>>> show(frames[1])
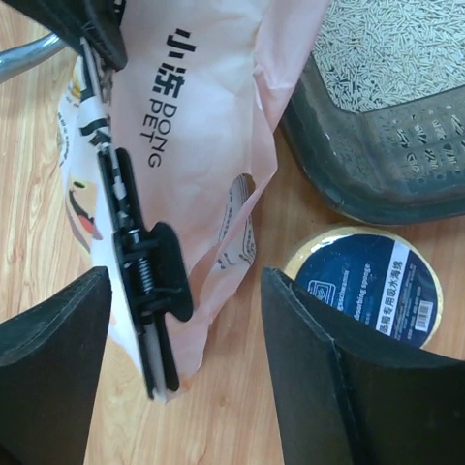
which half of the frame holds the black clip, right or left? left
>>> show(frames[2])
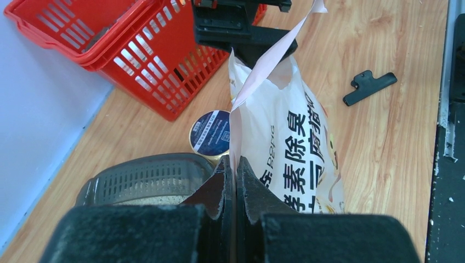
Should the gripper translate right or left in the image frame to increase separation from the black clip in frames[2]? left
